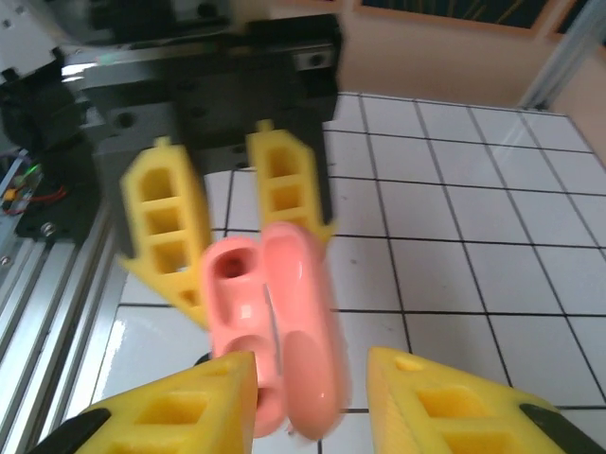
Input: Horizontally speaking, does the white tile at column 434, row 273 need to move left or right to be in the middle of the image?
(A) left
(B) right
Output: A
Input: Direction check: does moving the white tile to the salmon-pink rounded plastic charging case at column 294, row 338 mean going left or right in the image?
(A) right
(B) left
Output: B
Input: Along the camera's depth axis, is the white tile closer or farther than the salmon-pink rounded plastic charging case at column 294, row 338?
(A) farther
(B) closer
Output: A
